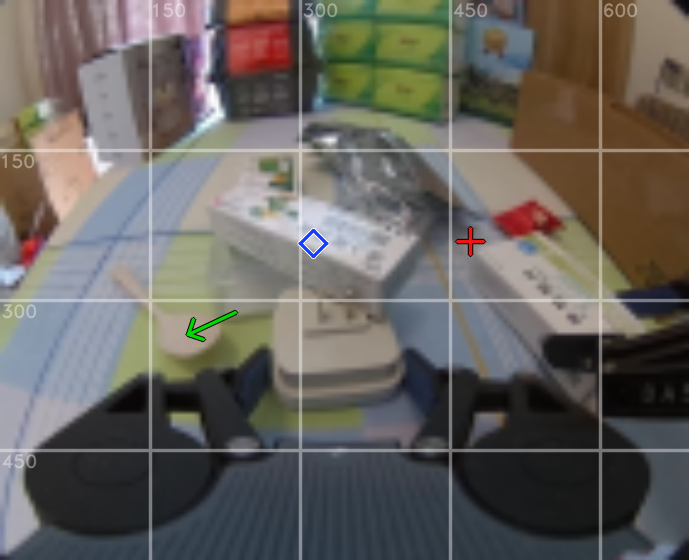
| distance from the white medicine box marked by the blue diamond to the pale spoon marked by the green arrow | 3.6 inches |
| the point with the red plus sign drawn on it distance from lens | 9.9 inches |
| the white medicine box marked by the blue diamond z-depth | 6.0 inches |
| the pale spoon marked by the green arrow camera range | 6.7 inches |
